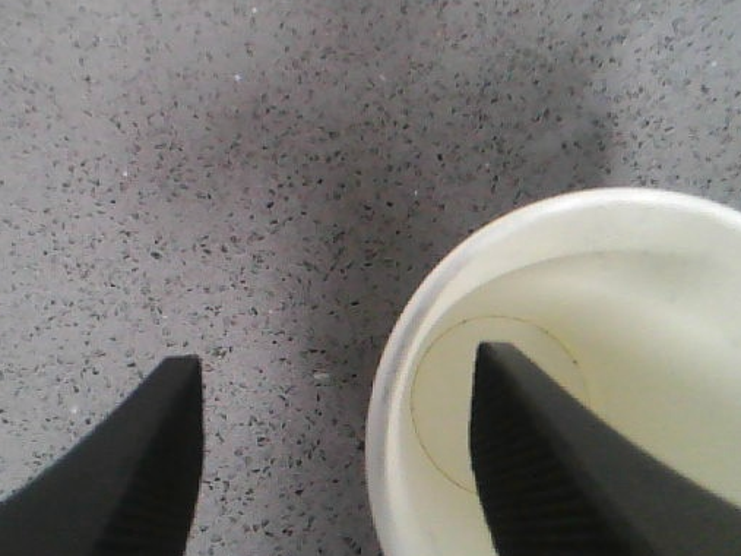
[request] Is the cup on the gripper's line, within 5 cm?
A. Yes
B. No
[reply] B
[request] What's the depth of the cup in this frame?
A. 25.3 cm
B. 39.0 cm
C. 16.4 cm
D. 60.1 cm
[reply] C
